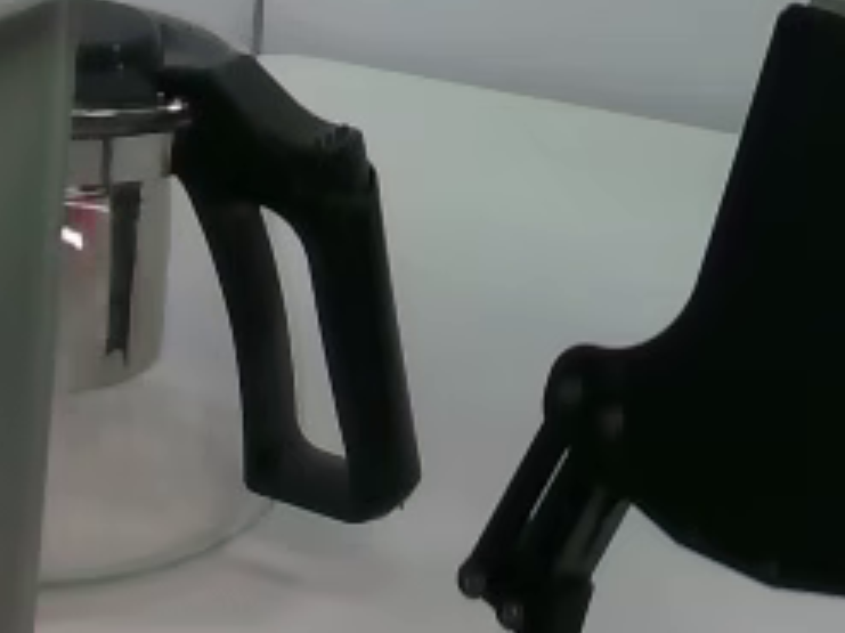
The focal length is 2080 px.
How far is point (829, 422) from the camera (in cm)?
32.1
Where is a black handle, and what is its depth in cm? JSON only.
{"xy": [254, 152], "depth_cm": 46.0}
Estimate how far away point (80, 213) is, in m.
0.469
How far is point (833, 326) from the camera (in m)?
0.320
